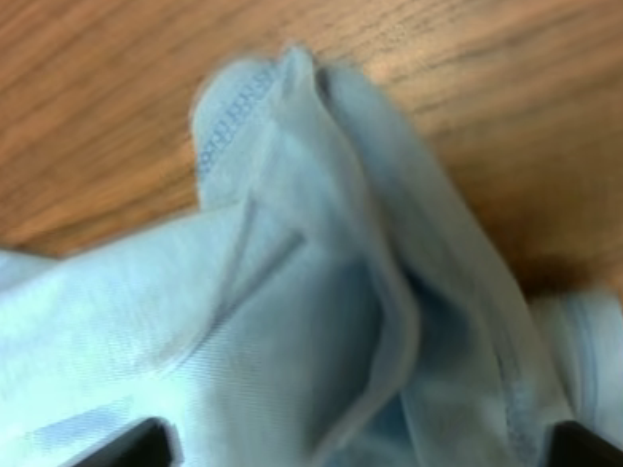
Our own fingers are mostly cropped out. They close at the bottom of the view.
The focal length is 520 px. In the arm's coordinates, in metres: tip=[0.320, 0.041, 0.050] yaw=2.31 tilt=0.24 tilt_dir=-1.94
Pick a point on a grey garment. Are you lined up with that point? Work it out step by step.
Grey garment: at (301, 322)
Spot straight below the gripper: (380, 335)
Error right in the picture ≈ -0.023 m
Error up in the picture ≈ 0.002 m
Picture right, in the arm's axes = (cos(yaw), sin(yaw)) = (cos(2.31), sin(2.31)) = (-0.674, 0.739)
Picture up, in the arm's axes = (-sin(yaw), cos(yaw)) = (-0.739, -0.674)
Move = error right × picture right + error up × picture up = -0.023 × (-0.674, 0.739) + 0.002 × (-0.739, -0.674) = (0.014, -0.018) m
Goal = tip + move = (0.320, 0.041) + (0.014, -0.018) = (0.334, 0.023) m
Distance to move = √(0.014² + (-0.018)²) = 0.023 m
Lined up (within 0.02 m)? 0.023 ≥ 0.02, so no
